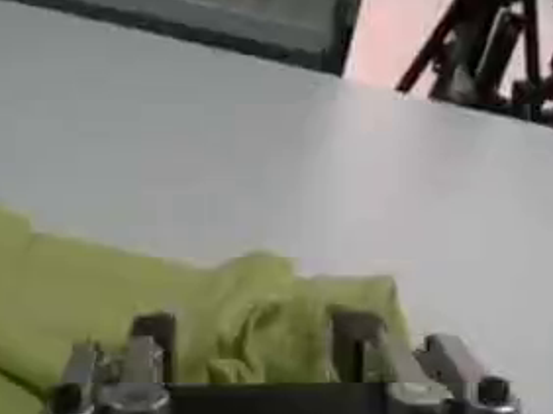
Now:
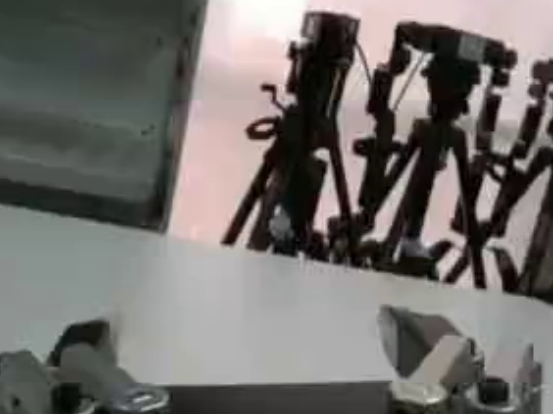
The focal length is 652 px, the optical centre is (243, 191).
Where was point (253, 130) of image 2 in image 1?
out of view
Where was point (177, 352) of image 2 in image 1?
[412, 206]
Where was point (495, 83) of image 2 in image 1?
out of view
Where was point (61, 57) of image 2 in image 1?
out of view
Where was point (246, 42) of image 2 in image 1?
out of view
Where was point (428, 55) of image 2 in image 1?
out of view
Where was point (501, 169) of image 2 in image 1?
out of view
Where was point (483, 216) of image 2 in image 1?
out of view
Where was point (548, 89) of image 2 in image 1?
out of view
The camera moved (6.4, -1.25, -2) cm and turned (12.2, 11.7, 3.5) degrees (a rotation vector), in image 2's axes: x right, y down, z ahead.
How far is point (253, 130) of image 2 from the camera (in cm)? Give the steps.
In image 1: out of view, so can't triangulate
Estimated depth ~ 137.1 cm
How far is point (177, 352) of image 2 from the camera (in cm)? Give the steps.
In image 1: (412, 206)
Lens distortion: small
With the camera's turn undone = (412, 206) rotated by (-12.2, -11.7, -3.5) degrees = (282, 339)
Shift in x = 282 - 177 = 105 px
Pixels from centre = 282 - 243 = 39 px
Depth = (focal length * move right - pixels from centre * move ahead) / shift = (652 * 6.4 - 39 * (-2)) / 105 = (4172.8 - (-78)) / 105 = 4250.8 / 105 = 40.5 cm
